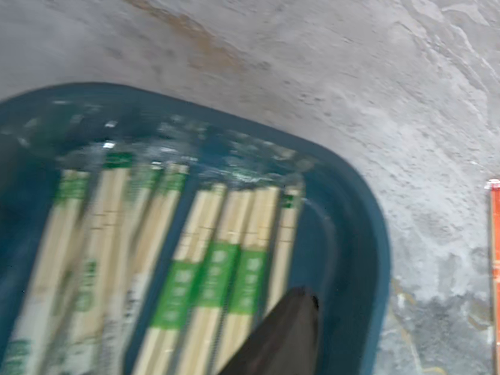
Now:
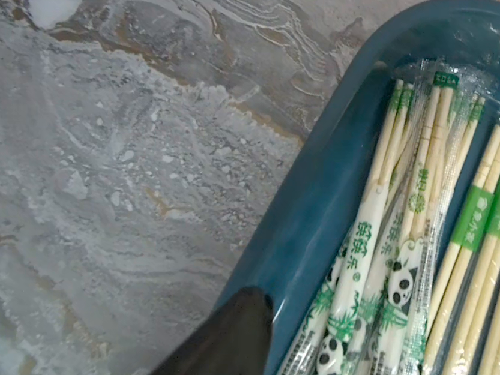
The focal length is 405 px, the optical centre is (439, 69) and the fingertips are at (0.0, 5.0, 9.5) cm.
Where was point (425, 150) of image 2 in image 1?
[95, 240]
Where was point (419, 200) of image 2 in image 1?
[88, 297]
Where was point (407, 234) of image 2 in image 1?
[75, 338]
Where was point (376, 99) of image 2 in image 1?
[43, 195]
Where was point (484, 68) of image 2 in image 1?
[170, 137]
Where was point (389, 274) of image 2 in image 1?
out of view
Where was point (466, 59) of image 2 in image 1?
[145, 132]
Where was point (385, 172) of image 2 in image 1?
[51, 275]
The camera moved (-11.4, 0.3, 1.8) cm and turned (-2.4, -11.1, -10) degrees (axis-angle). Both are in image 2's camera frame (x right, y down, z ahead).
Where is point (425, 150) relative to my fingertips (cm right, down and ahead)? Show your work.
Same point in image 1: (95, 240)
Lens distortion: small
Corrected for the turn = (95, 240) rotated by (2.4, 11.1, 10) degrees = (197, 153)
Disparity in x = 197 - 425 = -228 px
Pixels from centre = 197 - 439 = -242 px
Depth = (focal length * move right - pixels from centre * move ahead) / disparity = (405 * (-11.4) - (-242) * 1.8) / (-228) = (-4617 - (-435.6)) / (-228) = -4181.4 / (-228) = 18.3 cm
Right of the camera ~ -0.6 cm
Down from the camera ~ 3.4 cm
Offset = (right, down, depth) - fingertips = (-0.6, 3.4, 18.3) - (0.0, 5.0, 9.5) = (-0.6, -1.6, 8.8) cm
If I closed now, would that point be between the fingertips? no
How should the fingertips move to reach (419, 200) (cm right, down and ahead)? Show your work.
Same point in image 1: (88, 297)
Lens distortion: small
Corrected for the turn = (88, 297) rotated by (2.4, 11.1, 10) degrees = (185, 199)
Disparity in x = 185 - 419 = -234 px
Pixels from centre = 185 - 439 = -254 px
Depth = (focal length * move right - pixels from centre * move ahead) / disparity = (405 * (-11.4) - (-254) * 1.8) / (-234) = (-4617 - (-457.2)) / (-234) = -4159.8 / (-234) = 17.8 cm
Right of the camera ~ -0.9 cm
Down from the camera ~ 5.4 cm
Offset = (right, down, depth) - fingertips = (-0.9, 5.4, 17.8) - (0.0, 5.0, 9.5) = (-0.9, 0.4, 8.3) cm
If I closed now, would that point be between the fingertips? no
